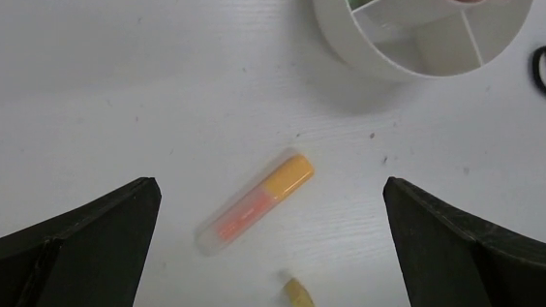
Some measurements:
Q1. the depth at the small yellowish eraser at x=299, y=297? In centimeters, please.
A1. Maybe 32.5cm.

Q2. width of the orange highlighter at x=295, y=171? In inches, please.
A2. My estimate is 0.9in.

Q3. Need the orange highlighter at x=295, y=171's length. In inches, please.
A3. Estimated 4.8in.

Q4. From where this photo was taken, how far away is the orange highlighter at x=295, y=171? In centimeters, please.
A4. Roughly 32.7cm.

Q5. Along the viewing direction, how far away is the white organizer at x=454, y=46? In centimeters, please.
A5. Looks like 27.6cm.

